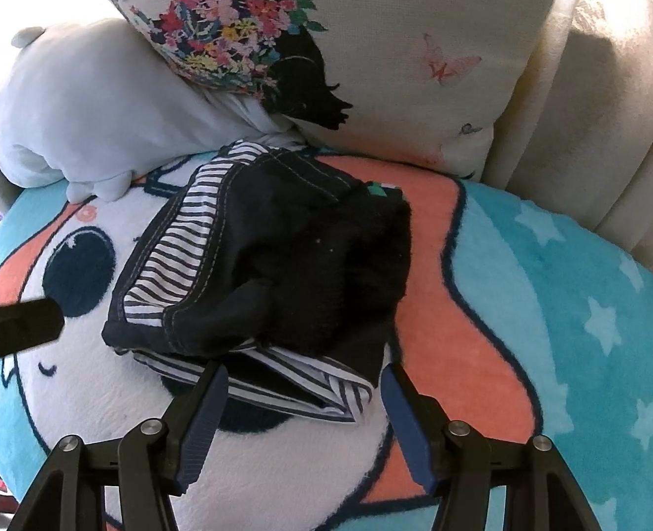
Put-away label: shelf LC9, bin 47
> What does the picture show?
A black garment with black-and-white striped trim lies on a cartoon-print blanket in front of a gripper, with a decorated pillow and a pale plush behind it.
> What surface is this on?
A colorful cartoon-print blanket
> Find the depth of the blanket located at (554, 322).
179 millimetres
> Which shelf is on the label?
The label says shelf LC9.
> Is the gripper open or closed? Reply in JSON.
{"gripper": "open"}
